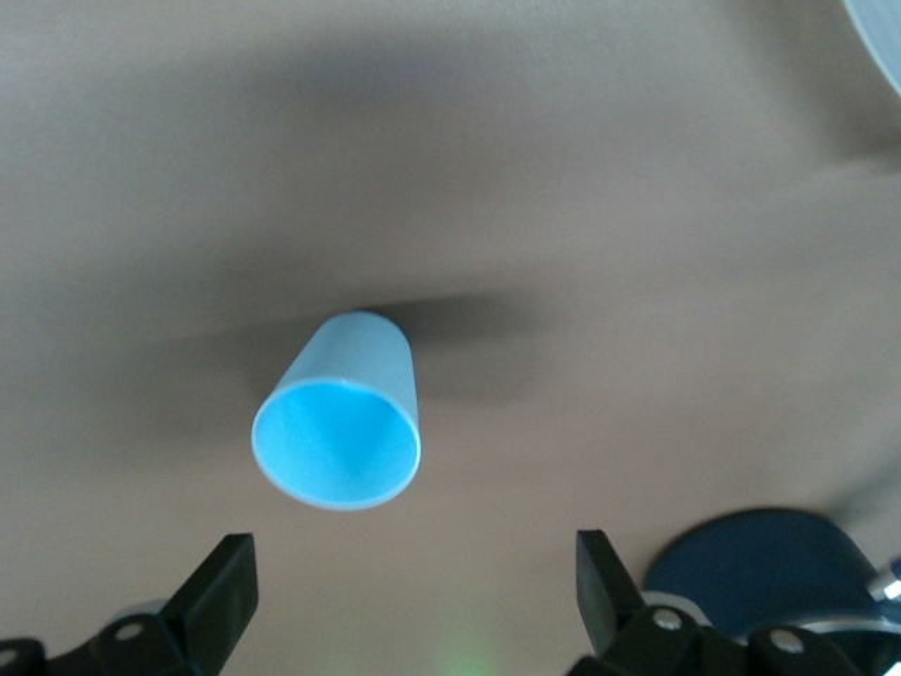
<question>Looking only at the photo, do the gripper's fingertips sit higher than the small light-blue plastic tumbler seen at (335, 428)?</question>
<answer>no</answer>
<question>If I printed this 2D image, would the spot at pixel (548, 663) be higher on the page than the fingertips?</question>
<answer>no</answer>
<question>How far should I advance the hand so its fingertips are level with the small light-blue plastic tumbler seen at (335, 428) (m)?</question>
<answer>0.149 metres</answer>
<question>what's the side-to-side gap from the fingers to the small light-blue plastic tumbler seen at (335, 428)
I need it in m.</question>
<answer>0.056 metres left</answer>
